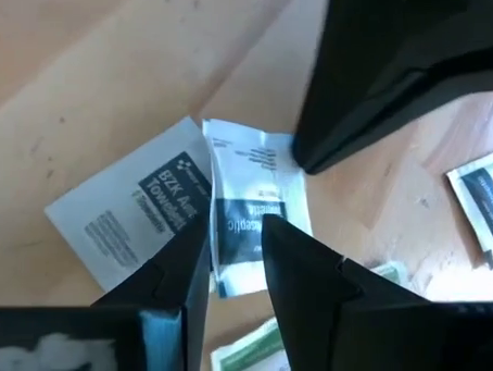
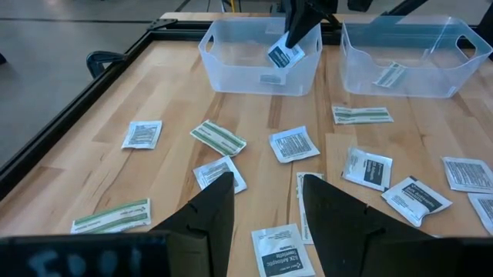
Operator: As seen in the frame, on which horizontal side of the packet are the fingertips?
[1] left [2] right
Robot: 1
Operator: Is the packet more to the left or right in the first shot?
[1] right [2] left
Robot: 1
